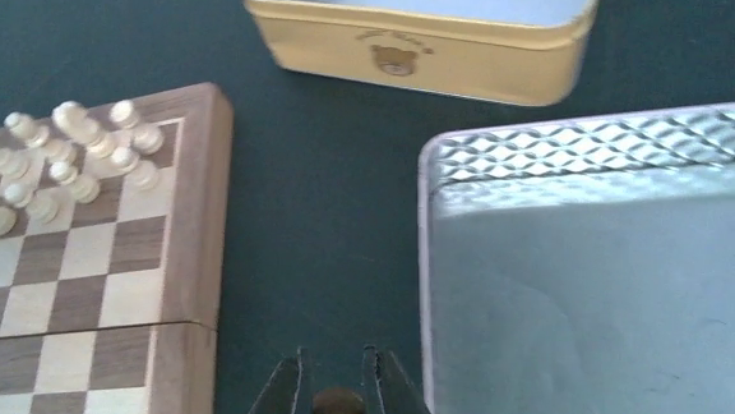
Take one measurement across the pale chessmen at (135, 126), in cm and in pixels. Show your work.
Physical size ≈ 3.3 cm
Edges: (114, 105), (158, 149)
Apparent size = √((158 - 114)² + (149 - 105)²) = 62 px
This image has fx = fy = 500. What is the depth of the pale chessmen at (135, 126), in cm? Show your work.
Distance from the camera = focal length · physical size / apparent size = 500 · 3.3 / 62 = 26.6 cm
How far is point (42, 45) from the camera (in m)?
0.399
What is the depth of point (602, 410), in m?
0.195
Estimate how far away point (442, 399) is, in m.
0.211
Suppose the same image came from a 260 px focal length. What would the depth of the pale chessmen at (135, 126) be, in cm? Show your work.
Distance from the camera = focal length · physical size / apparent size = 260 · 3.3 / 62 = 13.8 cm
